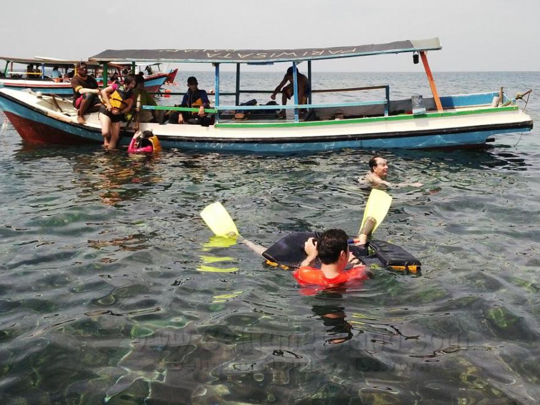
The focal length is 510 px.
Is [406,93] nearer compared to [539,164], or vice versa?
[539,164]

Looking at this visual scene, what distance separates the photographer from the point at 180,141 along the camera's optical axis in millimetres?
13405

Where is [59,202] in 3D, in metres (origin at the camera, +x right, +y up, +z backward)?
(-3.59, 0.00, -9.02)

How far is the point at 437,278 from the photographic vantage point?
5.77m

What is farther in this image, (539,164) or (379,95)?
(379,95)

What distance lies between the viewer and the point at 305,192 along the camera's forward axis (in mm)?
9782

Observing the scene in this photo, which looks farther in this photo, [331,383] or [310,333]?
[310,333]

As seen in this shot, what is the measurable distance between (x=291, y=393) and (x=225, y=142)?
9.86 meters

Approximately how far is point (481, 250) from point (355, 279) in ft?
6.91

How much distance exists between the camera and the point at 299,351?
14.4 ft

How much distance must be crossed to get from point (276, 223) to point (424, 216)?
2405mm

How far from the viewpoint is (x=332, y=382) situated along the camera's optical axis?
156 inches

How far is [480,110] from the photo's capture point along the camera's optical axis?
11961mm

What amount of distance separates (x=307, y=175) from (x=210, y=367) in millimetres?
7248

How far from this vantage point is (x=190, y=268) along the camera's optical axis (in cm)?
625

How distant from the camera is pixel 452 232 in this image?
24.2 feet

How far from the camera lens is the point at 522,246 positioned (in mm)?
6772

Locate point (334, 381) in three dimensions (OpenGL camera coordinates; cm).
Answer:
(51, -139, -398)

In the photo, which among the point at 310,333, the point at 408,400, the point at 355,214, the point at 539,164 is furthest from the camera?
the point at 539,164

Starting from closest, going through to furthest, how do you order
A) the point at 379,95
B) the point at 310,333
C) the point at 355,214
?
the point at 310,333 < the point at 355,214 < the point at 379,95

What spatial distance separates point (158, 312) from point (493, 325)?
323 cm

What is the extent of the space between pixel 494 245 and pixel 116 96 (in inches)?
386

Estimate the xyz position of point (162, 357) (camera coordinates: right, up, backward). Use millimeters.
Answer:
(-891, -1288, -4333)
